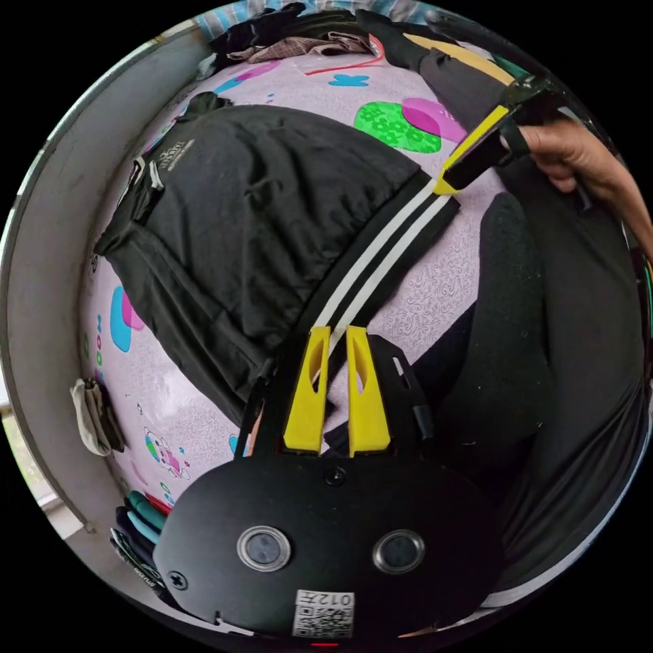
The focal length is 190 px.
Depth reading at the spot at (340,464), in metres? Round it. Number only.
0.05
If I'm looking through this camera, how far away is the spot at (176,357), in metres? Round it. Number only.
0.24
Camera-to-spot at (398,473) range, in metres? Round it. Number only.
0.05
The spot at (175,354) or the spot at (300,496), which one's closer?
spot at (300,496)
What's the depth to the spot at (410,471), in metres? Round it. Number only.
0.05
In this picture, how far from the camera is the spot at (173,356), in metres? Round it. Number only.
0.24
The spot at (398,473) from the spot at (176,357), distance, in metres? Round it. Number only.
0.33
